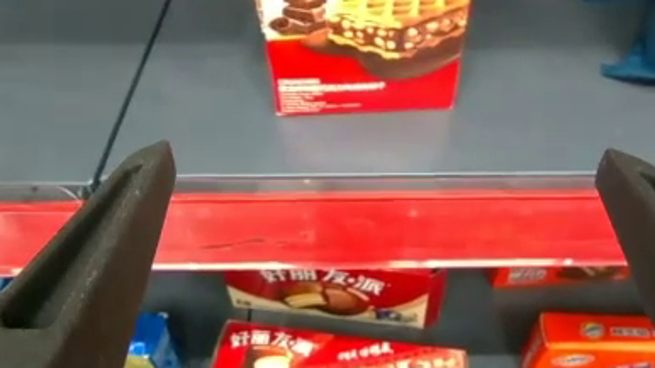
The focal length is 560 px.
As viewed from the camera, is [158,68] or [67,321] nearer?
[67,321]

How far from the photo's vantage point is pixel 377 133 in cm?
28.2

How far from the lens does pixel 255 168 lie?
0.882ft

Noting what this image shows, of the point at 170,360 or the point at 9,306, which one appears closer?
the point at 9,306

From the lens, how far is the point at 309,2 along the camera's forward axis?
24.3 cm

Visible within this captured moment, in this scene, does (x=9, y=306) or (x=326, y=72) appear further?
(x=326, y=72)

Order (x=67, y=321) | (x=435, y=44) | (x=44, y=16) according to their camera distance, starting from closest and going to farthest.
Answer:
(x=67, y=321) < (x=435, y=44) < (x=44, y=16)

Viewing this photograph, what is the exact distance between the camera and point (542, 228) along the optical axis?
260 mm

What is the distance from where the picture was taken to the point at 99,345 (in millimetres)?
84

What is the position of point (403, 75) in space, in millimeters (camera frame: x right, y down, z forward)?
(36, -53, 273)

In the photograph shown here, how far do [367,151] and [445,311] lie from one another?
0.423 meters

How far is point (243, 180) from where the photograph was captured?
265 mm

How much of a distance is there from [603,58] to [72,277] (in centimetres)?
31.7

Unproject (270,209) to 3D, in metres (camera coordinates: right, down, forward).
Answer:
(-0.027, 0.013, 0.263)

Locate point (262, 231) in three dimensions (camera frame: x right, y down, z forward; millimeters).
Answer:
(-32, 23, 267)

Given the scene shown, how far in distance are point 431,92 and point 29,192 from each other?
20.0cm

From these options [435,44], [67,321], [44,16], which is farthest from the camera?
[44,16]

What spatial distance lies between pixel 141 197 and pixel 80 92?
24.0 cm

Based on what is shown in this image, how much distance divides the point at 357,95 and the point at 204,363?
441mm

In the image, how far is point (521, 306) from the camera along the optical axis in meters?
0.640

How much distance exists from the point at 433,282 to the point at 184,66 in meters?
0.357

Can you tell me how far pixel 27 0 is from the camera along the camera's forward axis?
1.235 feet

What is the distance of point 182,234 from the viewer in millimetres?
269
